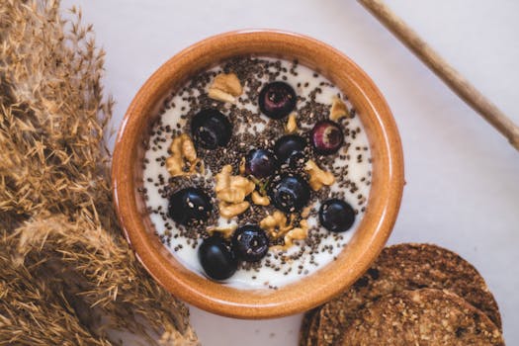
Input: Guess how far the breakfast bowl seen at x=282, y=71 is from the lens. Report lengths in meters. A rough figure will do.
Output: 0.37m.
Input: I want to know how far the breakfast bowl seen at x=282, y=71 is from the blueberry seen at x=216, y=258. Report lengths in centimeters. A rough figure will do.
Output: 8cm.
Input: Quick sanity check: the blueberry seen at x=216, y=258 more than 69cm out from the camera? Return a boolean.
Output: False
